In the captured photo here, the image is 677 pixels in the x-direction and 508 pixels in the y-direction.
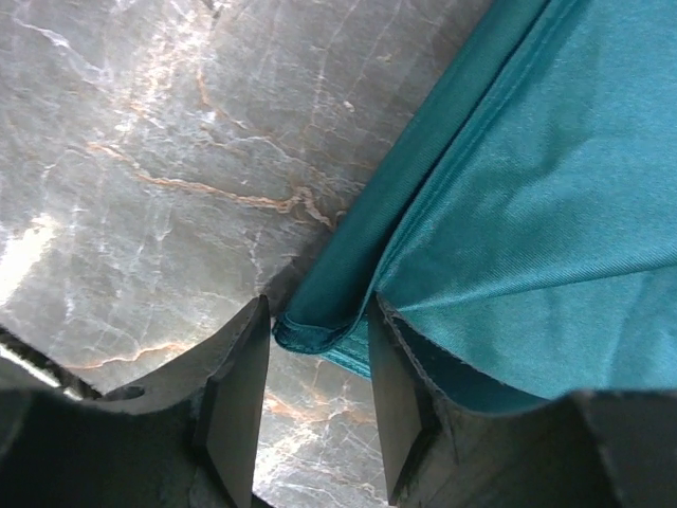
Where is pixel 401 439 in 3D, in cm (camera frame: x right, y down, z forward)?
(1.2, 3.5, 8.7)

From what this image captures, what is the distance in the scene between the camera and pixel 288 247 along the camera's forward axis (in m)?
0.144

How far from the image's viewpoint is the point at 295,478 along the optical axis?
19.0 centimetres

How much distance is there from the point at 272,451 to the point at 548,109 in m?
0.156

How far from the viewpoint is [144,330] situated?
0.518 feet

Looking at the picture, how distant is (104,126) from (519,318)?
0.142 metres

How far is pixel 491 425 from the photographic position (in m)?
0.044

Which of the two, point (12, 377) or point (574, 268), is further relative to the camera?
point (12, 377)

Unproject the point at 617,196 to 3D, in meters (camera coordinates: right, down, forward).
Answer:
(0.080, -0.017, 0.134)

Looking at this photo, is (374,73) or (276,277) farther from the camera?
(276,277)

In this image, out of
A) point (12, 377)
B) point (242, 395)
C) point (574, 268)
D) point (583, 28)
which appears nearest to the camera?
point (242, 395)

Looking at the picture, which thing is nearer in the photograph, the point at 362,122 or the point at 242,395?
the point at 242,395

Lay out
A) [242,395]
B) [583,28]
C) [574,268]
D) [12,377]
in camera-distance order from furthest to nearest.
[12,377], [574,268], [583,28], [242,395]

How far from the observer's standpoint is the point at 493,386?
3.11 inches

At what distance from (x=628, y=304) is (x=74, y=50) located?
182mm

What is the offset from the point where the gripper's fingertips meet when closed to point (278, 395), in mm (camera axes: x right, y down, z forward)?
(-16, 36, 21)

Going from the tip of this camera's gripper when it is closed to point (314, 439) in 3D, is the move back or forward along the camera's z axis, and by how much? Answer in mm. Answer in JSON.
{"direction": "forward", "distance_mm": 31}

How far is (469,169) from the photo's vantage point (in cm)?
13.2

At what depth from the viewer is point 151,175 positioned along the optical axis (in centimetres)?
13.4

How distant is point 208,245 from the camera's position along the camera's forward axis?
0.144 meters

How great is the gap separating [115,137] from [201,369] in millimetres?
80

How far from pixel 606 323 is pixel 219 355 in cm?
12.8

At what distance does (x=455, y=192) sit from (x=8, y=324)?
6.24 inches

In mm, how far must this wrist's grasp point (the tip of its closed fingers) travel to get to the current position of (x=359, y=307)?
14

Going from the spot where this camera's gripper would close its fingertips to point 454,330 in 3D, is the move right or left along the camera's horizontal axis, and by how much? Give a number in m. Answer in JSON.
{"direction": "right", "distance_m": 0.046}

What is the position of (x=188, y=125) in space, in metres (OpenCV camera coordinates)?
(-0.042, -0.036, 0.128)

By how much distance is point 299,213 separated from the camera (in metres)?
0.139
